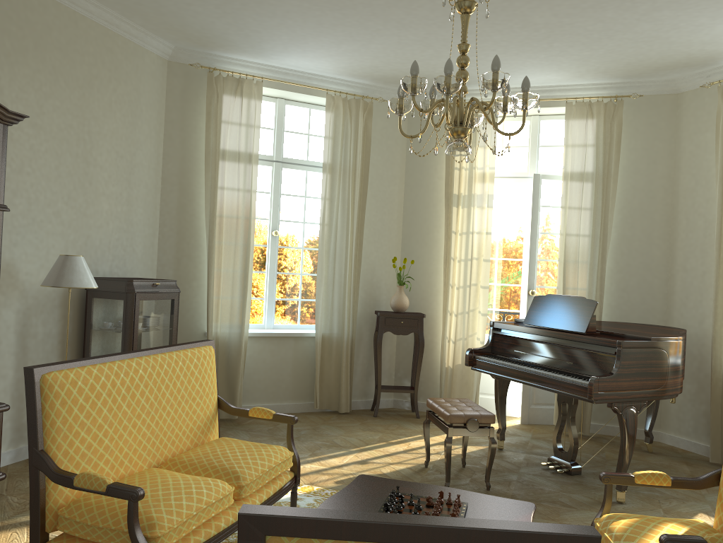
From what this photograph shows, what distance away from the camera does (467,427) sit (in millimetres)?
4481

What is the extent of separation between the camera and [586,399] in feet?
14.3

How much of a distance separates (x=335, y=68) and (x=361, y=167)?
1062 mm

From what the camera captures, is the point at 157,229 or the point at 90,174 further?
the point at 157,229

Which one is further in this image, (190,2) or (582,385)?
(190,2)

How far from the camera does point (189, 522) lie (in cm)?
253

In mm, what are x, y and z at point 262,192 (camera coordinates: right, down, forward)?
(-1082, -859, 6831)

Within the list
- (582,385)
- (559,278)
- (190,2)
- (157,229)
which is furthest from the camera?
(559,278)

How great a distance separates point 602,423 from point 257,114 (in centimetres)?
474

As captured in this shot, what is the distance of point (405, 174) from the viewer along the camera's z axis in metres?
7.22

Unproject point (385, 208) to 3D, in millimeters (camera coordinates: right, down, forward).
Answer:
(269, -711, 7128)

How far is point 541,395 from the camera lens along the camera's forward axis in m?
6.75

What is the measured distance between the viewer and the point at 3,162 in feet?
12.7

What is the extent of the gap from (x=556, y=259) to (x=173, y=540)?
5319mm

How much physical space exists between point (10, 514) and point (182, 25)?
4011 mm

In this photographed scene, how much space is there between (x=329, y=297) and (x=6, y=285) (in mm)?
3131

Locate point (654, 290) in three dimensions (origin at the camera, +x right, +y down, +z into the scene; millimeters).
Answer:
(2954, 196, 6321)

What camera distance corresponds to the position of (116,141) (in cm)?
548

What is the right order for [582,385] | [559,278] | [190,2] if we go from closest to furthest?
1. [582,385]
2. [190,2]
3. [559,278]

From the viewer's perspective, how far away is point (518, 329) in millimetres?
5340

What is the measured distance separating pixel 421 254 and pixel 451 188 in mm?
827

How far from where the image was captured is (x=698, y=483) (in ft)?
9.02
